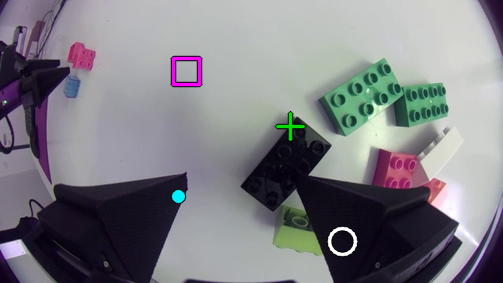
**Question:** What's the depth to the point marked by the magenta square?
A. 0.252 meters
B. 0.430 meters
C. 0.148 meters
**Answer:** C

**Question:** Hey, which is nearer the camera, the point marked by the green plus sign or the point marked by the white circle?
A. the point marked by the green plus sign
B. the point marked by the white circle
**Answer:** B

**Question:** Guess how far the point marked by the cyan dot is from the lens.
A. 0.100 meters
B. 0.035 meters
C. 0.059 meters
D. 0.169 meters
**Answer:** A

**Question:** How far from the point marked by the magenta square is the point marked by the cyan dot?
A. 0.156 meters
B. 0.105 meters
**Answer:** B

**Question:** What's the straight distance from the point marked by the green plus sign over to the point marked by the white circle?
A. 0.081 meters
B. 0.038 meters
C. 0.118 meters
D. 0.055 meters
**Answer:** A

